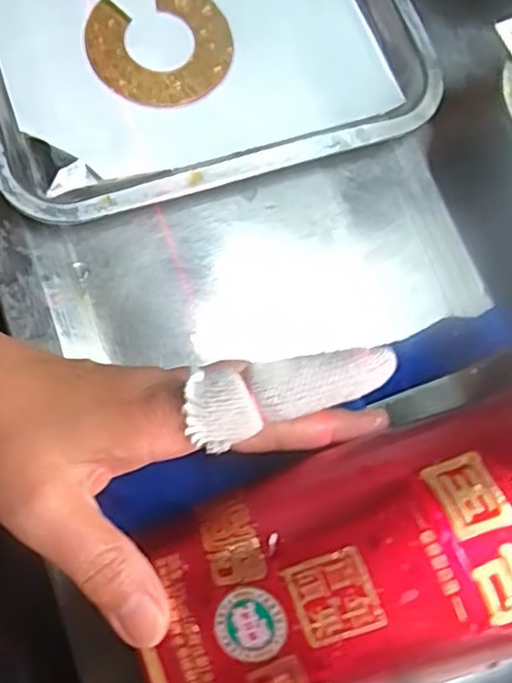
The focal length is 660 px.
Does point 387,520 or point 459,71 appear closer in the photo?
point 387,520

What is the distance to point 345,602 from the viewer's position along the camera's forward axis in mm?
221

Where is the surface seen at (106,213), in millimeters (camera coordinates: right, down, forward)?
(-78, -65, 325)

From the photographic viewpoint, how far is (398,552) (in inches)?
8.78

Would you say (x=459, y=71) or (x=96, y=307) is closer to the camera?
(x=96, y=307)

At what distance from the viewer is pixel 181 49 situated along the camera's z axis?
374 mm

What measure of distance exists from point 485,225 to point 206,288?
19.9 centimetres

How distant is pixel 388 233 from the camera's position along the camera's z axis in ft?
1.264

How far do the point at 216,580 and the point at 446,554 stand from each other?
0.239 feet

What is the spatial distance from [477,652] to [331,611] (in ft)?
0.172

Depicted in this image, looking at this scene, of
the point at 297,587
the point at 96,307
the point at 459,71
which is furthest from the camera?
the point at 459,71

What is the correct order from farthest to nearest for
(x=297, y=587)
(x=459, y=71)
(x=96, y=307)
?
(x=459, y=71) > (x=96, y=307) > (x=297, y=587)

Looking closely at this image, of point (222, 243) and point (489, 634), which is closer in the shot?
point (489, 634)

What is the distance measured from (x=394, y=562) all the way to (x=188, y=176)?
0.210 metres

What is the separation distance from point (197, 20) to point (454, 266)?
205mm

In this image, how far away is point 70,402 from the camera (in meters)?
0.233

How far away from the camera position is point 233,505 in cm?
24.9

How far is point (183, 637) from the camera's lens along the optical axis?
22.3 centimetres

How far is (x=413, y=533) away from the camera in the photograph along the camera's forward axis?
0.224 metres

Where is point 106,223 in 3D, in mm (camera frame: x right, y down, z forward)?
(-82, -64, 345)

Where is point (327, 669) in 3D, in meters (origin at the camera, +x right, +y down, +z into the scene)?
(0.020, 0.103, 0.223)

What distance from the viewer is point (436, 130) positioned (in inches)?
16.95

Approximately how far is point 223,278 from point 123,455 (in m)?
0.153
